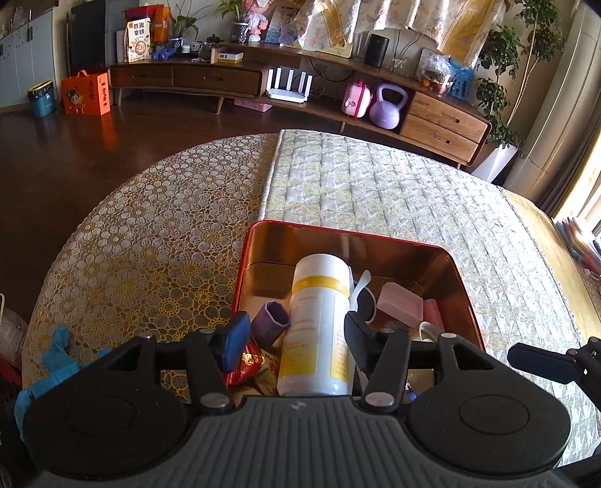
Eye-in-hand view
(1) Tell me the distance between the camera and the point at (209, 395). Measure in inches.
Solution: 2.4 in.
(2) When you look at this picture and think about how far things are from the camera, which would you say is nearer, the point at (411, 319) or the red wrapper? It may not be in the frame, in which case answer 'none'.
Solution: Going with the red wrapper.
(3) Find the white spoon. Give the pixel, then the depth in inches. It may not be in the frame, in which case answer 'none'.
Solution: (363, 281), 9.4 in
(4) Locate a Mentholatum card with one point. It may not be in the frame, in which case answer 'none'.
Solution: none
(5) Tell me how far into the scene the red metal tin located at (349, 235) sits, measured from the camera. Measure in inches. It may not be in the frame, in which case answer 'none'.
Solution: It's roughly 8.9 in from the lens.
